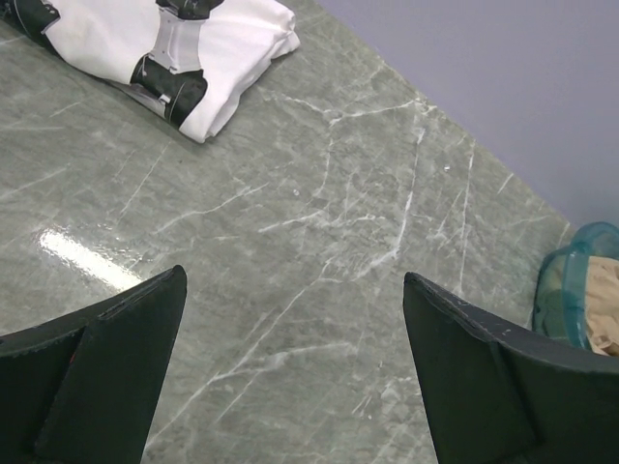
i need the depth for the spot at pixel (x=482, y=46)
48.1 centimeters

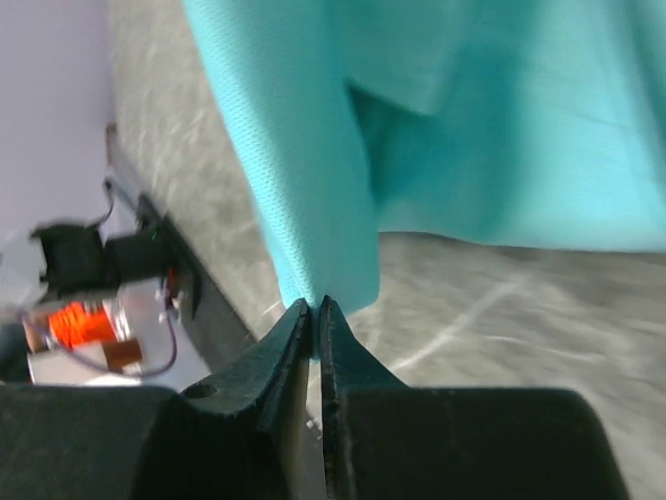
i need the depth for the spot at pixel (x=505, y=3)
13.9 centimeters

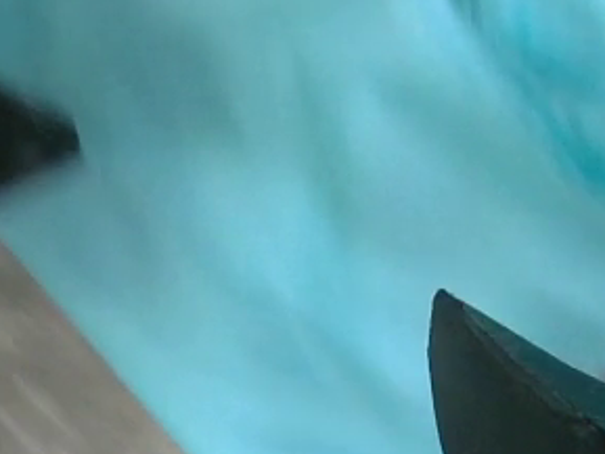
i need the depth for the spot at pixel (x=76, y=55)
26.8 centimeters

